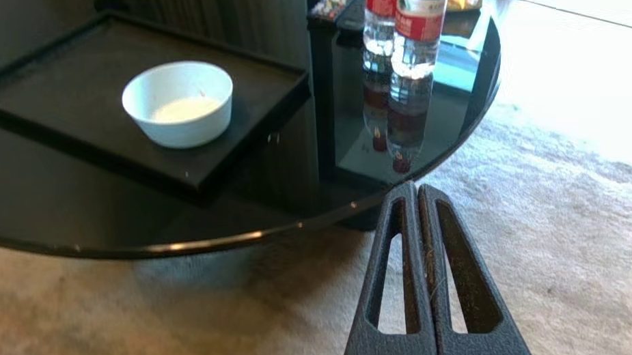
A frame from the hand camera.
How wide must the gripper open to fit around the white bowl, in mm? Leave out the unit. 119
